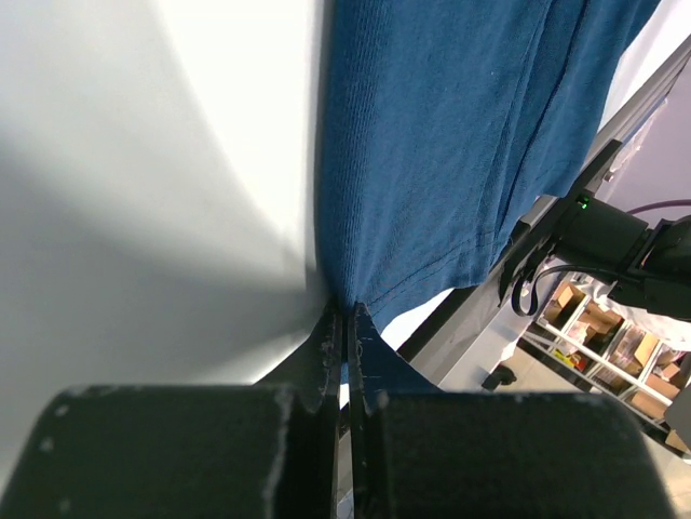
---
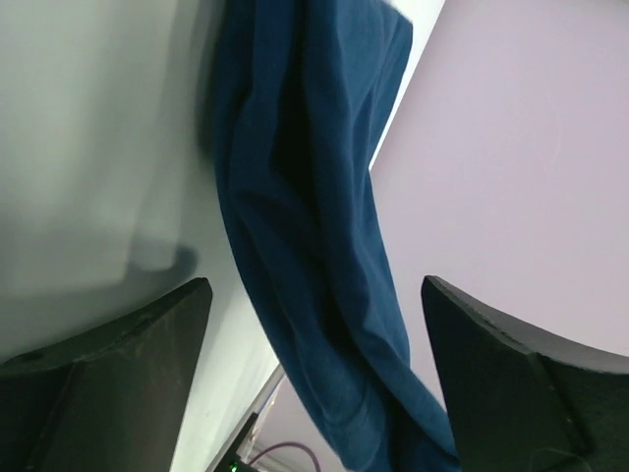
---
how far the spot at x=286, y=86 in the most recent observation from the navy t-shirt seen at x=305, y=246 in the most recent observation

0.048 m

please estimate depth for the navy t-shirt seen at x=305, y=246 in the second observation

0.123 m

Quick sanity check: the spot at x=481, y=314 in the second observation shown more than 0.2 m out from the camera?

no

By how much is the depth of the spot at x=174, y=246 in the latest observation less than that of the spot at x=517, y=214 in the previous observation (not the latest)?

0.128 m

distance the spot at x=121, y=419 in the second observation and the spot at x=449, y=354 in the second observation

0.090 m

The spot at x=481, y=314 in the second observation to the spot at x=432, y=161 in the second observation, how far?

0.568 m

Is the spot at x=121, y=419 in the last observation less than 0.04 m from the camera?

no

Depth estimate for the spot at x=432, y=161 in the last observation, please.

0.632 m

